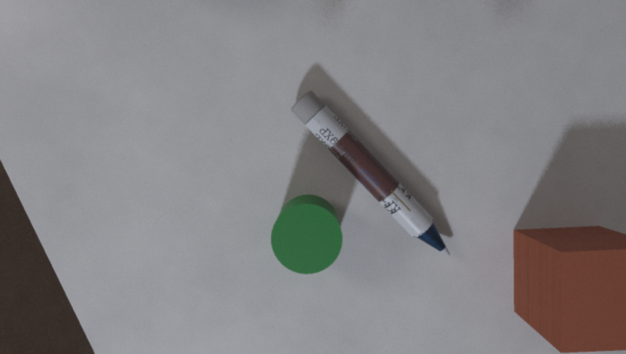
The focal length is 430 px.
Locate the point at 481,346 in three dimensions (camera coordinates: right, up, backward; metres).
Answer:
(0.115, -0.115, -0.292)

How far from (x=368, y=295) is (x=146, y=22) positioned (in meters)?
0.230

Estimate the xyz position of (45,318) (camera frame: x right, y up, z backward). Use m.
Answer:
(-0.449, -0.237, -0.721)

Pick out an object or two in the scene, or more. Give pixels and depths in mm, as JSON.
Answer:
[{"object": "cylinder", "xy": [307, 234], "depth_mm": 246}, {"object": "cube", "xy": [572, 286], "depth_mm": 230}, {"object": "marker", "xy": [367, 169], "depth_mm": 264}]

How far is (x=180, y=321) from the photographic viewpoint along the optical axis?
293 millimetres

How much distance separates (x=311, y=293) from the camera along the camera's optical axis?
0.953ft

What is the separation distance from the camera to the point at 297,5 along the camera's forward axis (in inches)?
10.76

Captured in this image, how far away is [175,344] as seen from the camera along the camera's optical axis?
29.5 centimetres

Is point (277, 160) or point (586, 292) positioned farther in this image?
point (277, 160)

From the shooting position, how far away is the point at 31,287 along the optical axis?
719 mm

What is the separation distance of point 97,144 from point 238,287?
13.3 cm

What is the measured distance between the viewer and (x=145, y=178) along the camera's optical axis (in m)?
0.285

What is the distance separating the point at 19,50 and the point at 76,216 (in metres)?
0.113

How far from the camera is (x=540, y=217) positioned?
0.284 metres

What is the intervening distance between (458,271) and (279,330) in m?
0.127

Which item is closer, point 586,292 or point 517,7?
point 586,292

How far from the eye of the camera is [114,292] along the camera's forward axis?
0.958 feet
